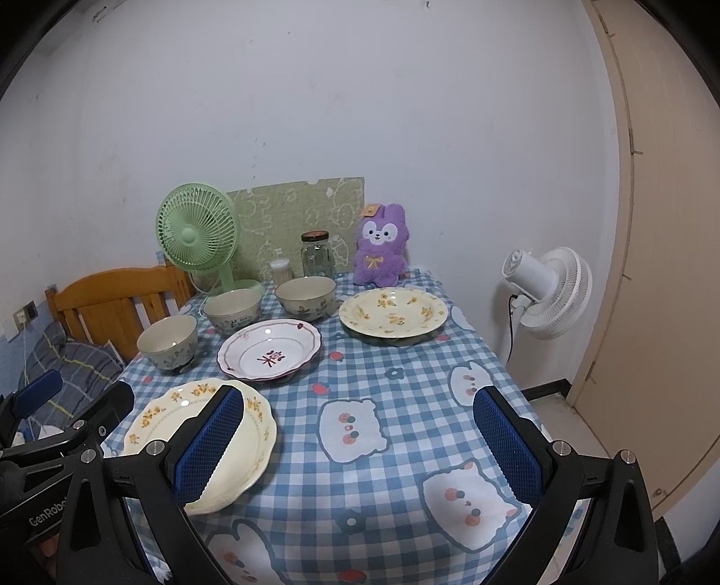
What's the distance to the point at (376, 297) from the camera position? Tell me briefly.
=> Roughly 599 mm.
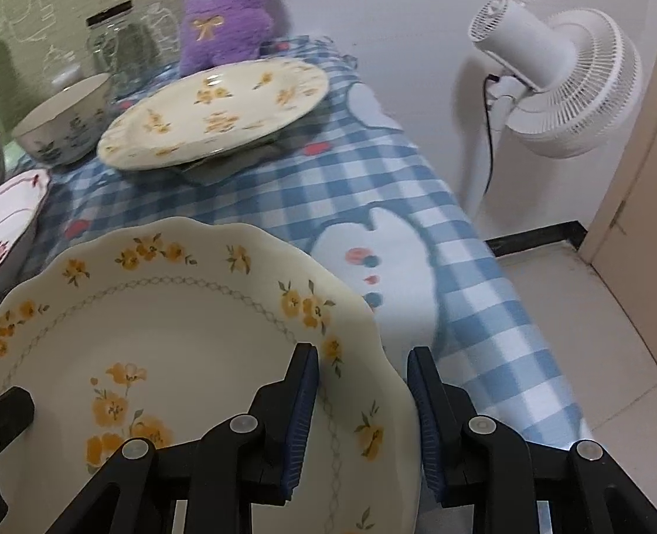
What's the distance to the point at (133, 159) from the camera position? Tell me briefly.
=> Roughly 218 mm.
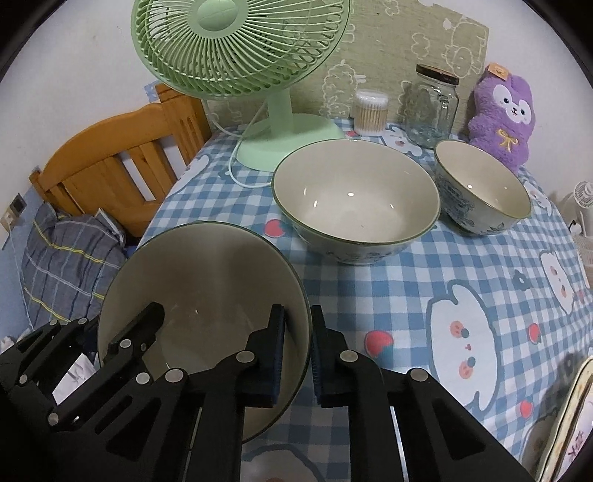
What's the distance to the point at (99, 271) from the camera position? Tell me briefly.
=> Roughly 499 mm.
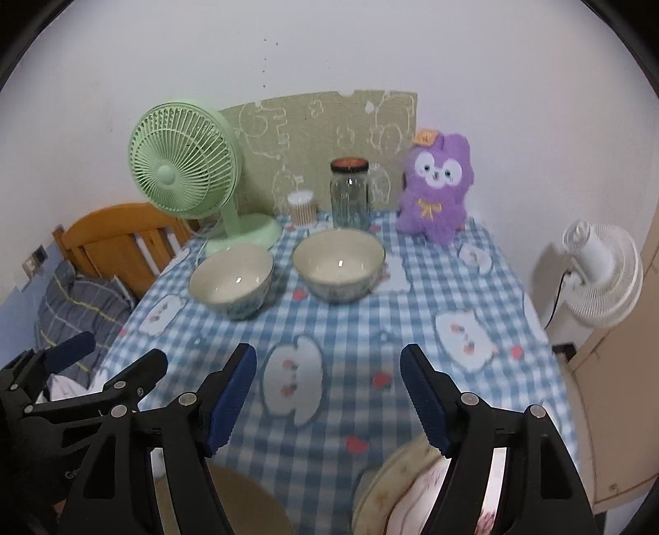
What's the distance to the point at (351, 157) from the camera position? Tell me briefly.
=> Roughly 485 mm.
